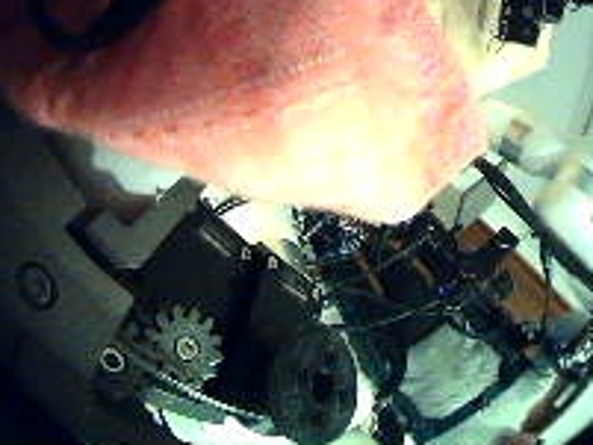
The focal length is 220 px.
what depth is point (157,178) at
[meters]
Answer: About 0.251 m.
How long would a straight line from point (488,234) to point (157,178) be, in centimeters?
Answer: About 175.5 cm.
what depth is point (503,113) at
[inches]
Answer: About 10.4 in.
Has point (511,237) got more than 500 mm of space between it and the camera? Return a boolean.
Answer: False
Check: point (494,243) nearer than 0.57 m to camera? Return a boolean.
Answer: True
